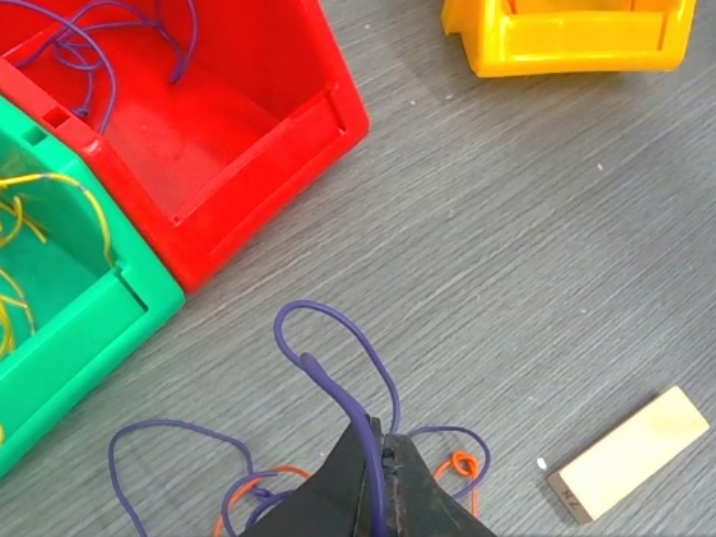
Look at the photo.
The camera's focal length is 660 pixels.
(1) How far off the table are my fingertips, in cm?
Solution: 13 cm
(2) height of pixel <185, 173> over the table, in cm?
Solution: 0 cm
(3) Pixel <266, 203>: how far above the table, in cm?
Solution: 3 cm
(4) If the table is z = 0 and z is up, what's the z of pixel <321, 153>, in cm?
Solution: 3 cm
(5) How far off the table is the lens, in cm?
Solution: 27 cm
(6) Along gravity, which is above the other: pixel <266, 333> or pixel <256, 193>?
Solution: pixel <256, 193>
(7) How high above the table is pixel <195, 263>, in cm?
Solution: 4 cm
